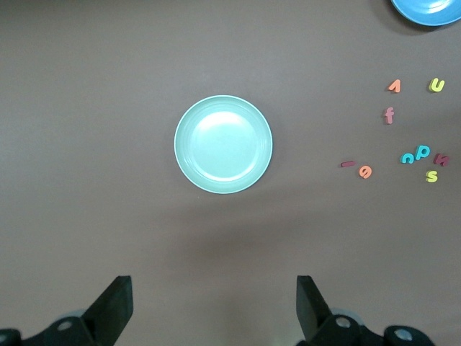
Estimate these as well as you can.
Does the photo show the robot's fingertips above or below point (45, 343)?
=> above
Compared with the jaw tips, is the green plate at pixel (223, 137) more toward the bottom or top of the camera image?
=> top
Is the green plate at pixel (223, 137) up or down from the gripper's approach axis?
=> up
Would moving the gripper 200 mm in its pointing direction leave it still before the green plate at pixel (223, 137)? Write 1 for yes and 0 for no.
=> 1
